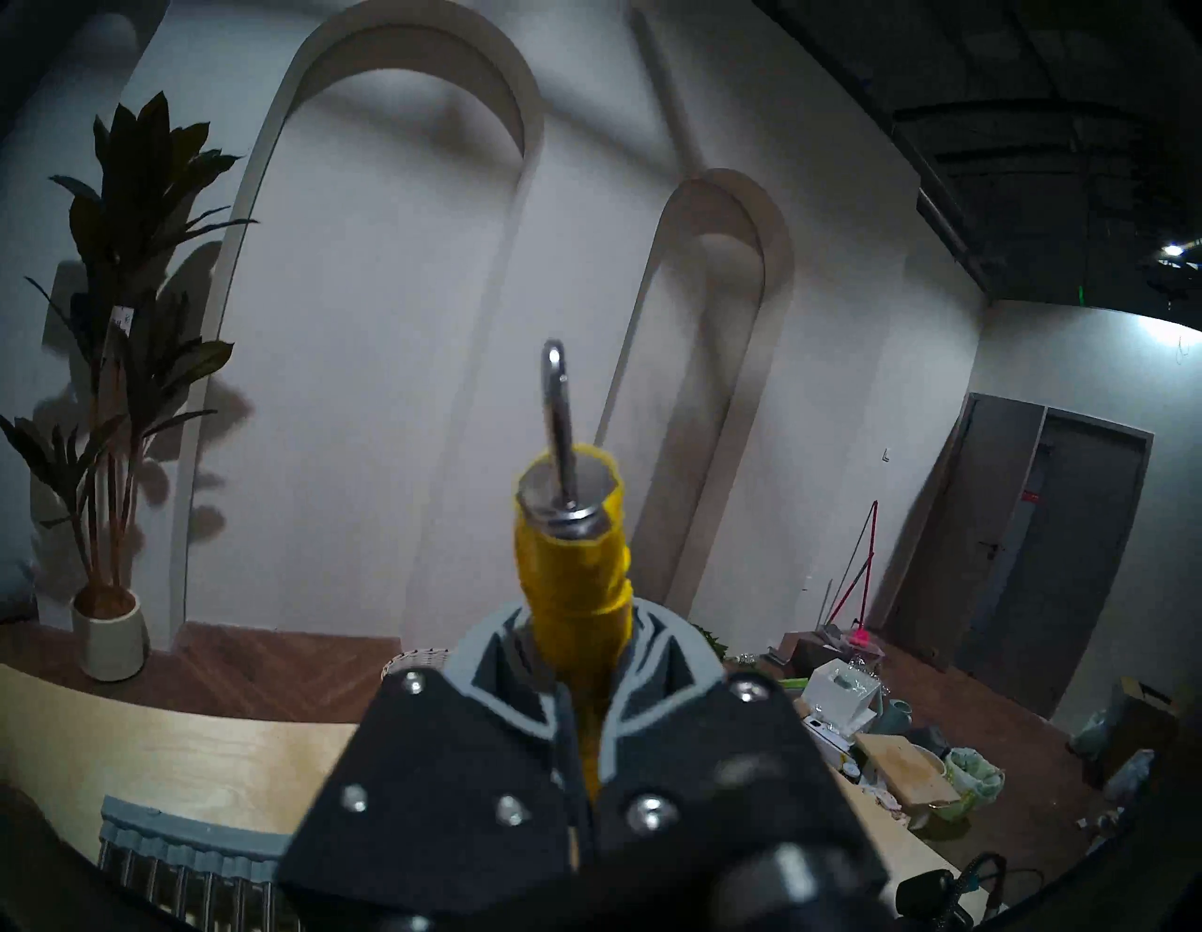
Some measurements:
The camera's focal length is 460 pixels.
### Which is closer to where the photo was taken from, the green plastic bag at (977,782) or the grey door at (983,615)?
green plastic bag

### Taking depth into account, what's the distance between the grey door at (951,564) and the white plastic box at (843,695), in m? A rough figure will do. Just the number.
2.52

